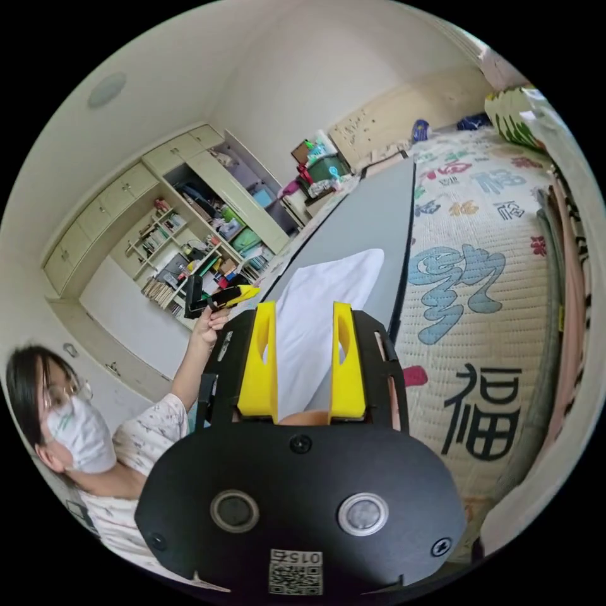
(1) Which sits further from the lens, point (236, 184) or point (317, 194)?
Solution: Point (236, 184)
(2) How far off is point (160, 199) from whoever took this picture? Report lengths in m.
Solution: ~2.16 metres
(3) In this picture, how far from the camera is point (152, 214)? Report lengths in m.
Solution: ~2.20 metres
